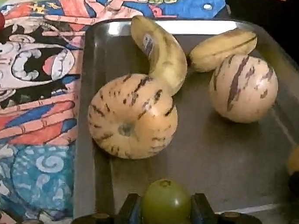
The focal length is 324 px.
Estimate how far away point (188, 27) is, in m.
0.362
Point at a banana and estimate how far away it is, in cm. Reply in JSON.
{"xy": [163, 54], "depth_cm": 25.7}
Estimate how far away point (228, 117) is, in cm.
22.7
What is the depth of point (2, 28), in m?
0.336
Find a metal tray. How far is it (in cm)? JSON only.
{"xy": [232, 170], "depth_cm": 20.4}
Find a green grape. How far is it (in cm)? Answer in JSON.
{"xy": [166, 205], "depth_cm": 14.9}
